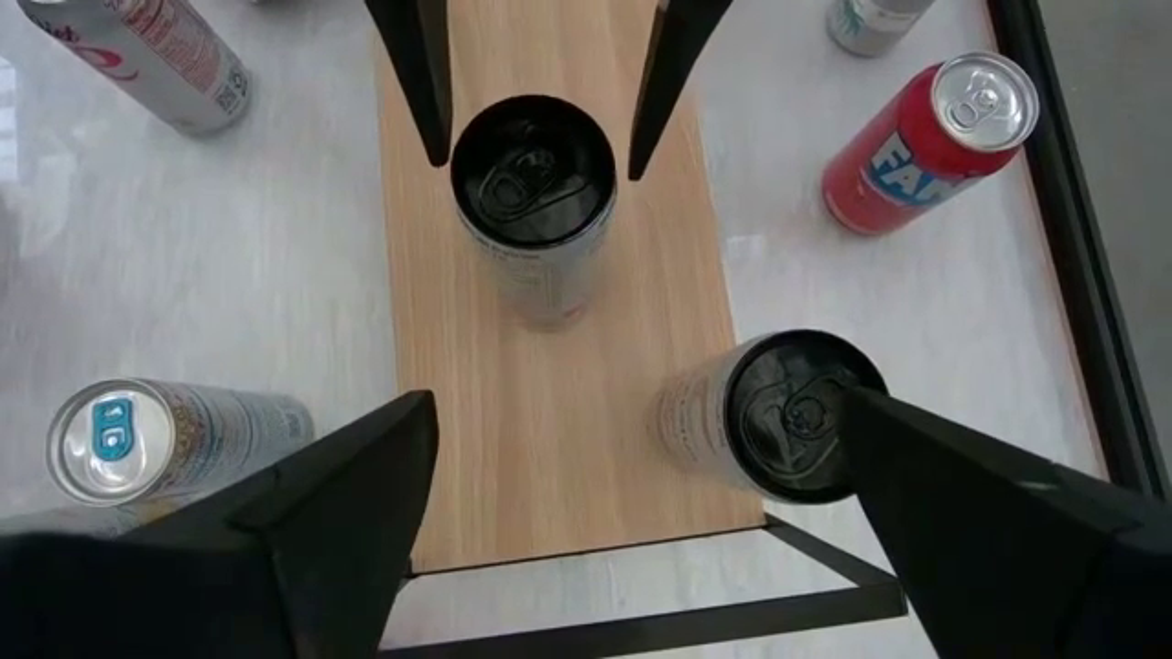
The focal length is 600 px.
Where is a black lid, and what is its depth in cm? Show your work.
Position in the image: (795, 374)
Endpoints: (773, 493), (825, 333)
Span in pixels = √((825 - 773)² + (493 - 333)²) = 168 px
Actual span ≈ 5.4 cm
Depth = focal length · actual span / span in pixels = 600 · 5.4 / 168 = 19.3 cm
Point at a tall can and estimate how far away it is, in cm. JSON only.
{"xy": [152, 440], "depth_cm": 24.2}
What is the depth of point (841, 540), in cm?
37.6
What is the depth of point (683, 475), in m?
0.333
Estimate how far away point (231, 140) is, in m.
0.404
